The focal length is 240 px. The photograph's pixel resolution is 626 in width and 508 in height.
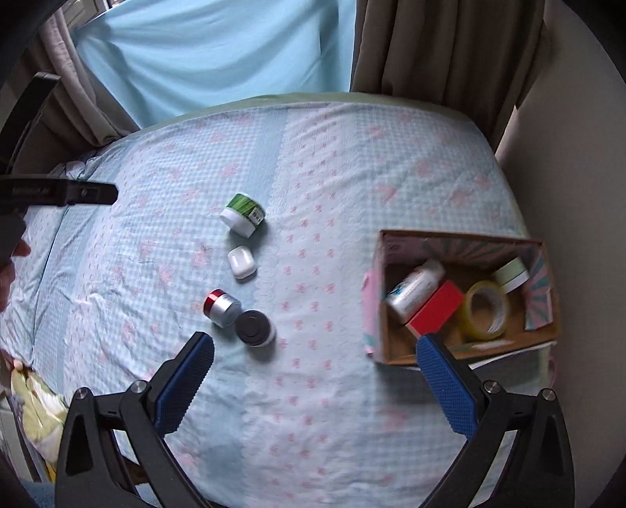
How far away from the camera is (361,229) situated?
41.9cm

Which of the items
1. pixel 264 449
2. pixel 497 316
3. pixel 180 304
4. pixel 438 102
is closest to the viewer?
pixel 264 449

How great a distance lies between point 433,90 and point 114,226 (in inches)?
42.26

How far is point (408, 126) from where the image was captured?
0.518m

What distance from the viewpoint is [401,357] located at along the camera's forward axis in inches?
12.18

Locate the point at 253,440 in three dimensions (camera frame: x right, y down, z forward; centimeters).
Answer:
(-9.4, 27.1, 29.5)

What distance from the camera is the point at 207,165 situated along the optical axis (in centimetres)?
52.0

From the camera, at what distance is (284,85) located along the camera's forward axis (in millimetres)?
771

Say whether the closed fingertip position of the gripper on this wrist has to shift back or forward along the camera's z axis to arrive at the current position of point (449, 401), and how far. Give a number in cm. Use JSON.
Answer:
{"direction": "back", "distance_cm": 5.7}

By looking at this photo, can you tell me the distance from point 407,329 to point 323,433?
19.9 centimetres

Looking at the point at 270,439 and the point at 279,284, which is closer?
the point at 270,439

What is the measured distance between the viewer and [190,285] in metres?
0.409

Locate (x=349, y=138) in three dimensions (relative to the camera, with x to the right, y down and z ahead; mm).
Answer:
(86, -309, 510)

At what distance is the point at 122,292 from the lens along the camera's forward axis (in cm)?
41.2

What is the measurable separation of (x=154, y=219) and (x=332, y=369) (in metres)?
0.506

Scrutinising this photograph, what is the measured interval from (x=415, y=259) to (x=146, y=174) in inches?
28.68

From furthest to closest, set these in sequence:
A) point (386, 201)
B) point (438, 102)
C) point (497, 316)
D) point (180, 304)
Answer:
point (438, 102) > point (386, 201) > point (180, 304) > point (497, 316)

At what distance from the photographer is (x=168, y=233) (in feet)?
1.497

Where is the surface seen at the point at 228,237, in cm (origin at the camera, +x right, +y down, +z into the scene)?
(-16.3, -5.7, 44.0)

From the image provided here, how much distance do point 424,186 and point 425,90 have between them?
0.470 meters

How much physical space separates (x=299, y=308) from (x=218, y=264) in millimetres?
174

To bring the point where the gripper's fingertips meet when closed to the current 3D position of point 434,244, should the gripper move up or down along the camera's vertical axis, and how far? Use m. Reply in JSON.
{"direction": "up", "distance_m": 0.070}

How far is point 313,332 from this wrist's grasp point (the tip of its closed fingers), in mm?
244

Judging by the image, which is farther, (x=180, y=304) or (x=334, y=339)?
(x=180, y=304)

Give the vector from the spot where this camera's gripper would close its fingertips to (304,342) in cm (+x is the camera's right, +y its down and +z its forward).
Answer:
(-1.5, 8.1, 23.1)

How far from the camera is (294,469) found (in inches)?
10.71
